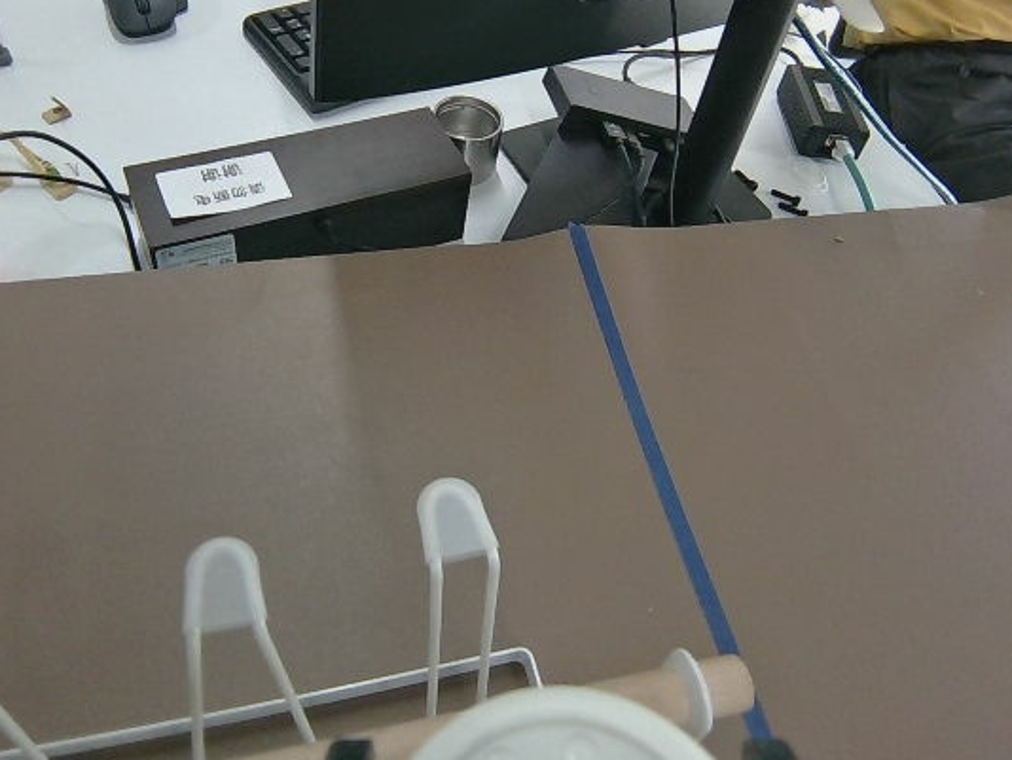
Identify the one closer to the camera: the cup at (472, 124) or the label at (237, 182). Tell me briefly. The label is nearer the lens.
For this image, determine the depth of the black box at (376, 182). Tell me briefly. Its depth is about 612mm.
